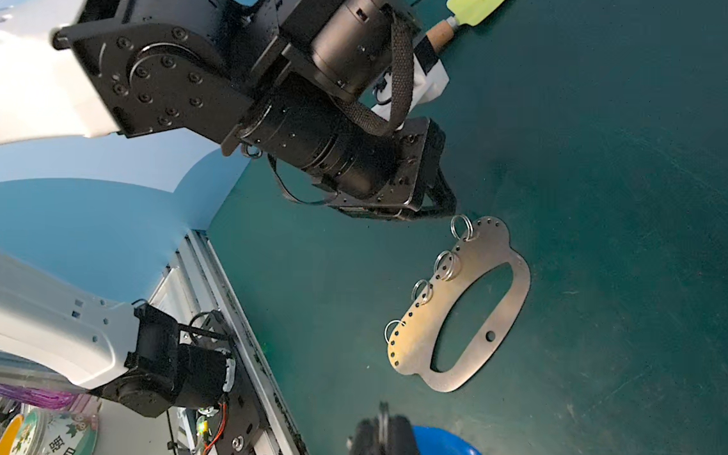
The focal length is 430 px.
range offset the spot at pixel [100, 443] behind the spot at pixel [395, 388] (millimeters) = 316
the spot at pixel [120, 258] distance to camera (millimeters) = 745
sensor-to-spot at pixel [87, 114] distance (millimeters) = 219
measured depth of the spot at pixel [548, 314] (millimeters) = 317
